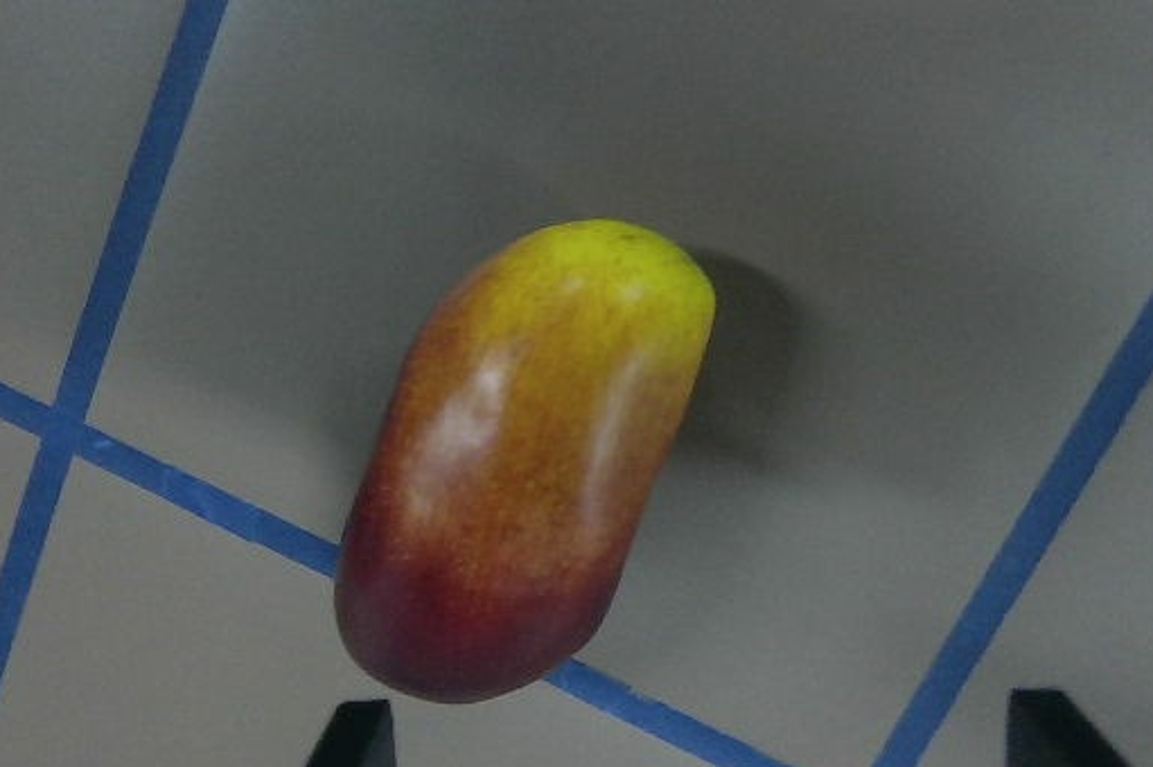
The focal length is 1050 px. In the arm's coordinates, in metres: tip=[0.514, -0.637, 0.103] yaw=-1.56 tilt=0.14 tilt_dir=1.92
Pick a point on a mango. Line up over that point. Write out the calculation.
Mango: pixel (544, 386)
Where the gripper would land: (720, 507)
Error right in the picture: about -0.033 m
Error up in the picture: about 0.041 m
Picture right, in the arm's axes = (cos(yaw), sin(yaw)) = (cos(-1.56), sin(-1.56)) = (0.011, -1.000)
Picture up, in the arm's axes = (-sin(yaw), cos(yaw)) = (1.000, 0.011)
Move = error right * picture right + error up * picture up = -0.033 * (0.011, -1.000) + 0.041 * (1.000, 0.011) = (0.041, 0.033) m
Target = tip + move = (0.514, -0.637) + (0.041, 0.033) = (0.555, -0.604) m
Length of the move = sqrt(0.041^2 + 0.033^2) = 0.053 m
Lined up before the move (within 0.02 m)? 0.053 >= 0.02, so no
